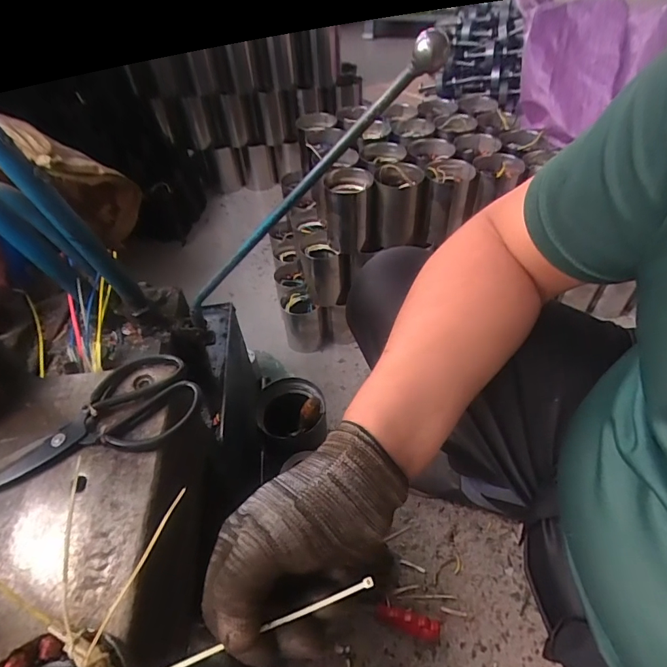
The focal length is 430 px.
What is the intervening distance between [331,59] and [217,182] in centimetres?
60.8

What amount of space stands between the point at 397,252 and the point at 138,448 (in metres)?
0.320

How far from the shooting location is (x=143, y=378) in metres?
0.430

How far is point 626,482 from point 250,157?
1538 millimetres

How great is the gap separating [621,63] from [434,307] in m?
1.346

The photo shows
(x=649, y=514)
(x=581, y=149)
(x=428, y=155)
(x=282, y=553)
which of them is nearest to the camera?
(x=282, y=553)

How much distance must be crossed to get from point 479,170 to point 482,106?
255 millimetres

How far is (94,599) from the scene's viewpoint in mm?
299

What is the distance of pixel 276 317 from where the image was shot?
3.632ft

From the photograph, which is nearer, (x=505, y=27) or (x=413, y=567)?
(x=413, y=567)

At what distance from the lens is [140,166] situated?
1275mm

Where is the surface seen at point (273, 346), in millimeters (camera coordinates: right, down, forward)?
(-145, 32, 1043)

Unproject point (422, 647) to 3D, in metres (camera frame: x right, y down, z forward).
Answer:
(0.130, 0.457, 0.629)

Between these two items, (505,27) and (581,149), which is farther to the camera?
(505,27)

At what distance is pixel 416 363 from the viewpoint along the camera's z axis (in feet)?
1.018

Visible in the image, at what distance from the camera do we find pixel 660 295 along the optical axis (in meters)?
0.244

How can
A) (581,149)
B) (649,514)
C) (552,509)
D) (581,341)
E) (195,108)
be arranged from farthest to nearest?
(195,108) > (581,341) > (552,509) > (581,149) > (649,514)

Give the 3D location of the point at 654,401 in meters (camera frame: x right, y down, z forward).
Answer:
(0.186, 0.040, 0.250)

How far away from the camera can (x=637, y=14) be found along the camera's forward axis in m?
1.185

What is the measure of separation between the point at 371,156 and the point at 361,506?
2.594 ft

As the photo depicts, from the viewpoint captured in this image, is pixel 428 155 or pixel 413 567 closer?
pixel 413 567

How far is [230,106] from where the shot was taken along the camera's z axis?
140.5 centimetres

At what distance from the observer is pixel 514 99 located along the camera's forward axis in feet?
4.762
